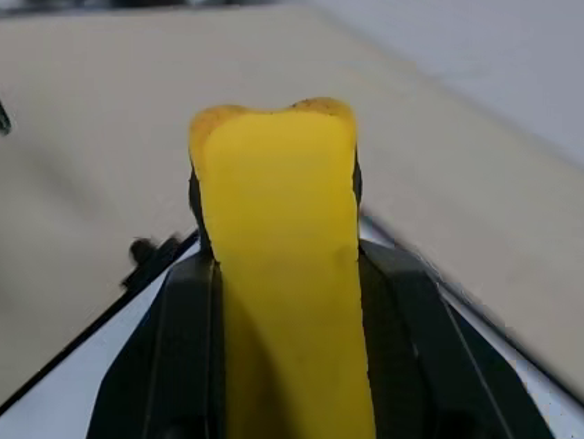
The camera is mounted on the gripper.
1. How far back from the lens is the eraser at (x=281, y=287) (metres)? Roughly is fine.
0.09 metres
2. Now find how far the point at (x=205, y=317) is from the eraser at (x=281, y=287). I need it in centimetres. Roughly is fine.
2 centimetres
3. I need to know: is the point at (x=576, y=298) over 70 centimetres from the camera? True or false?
False
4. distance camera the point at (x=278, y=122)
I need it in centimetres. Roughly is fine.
9 centimetres
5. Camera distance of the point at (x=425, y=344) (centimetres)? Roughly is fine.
7 centimetres
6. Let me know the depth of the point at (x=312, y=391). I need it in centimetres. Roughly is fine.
9 centimetres
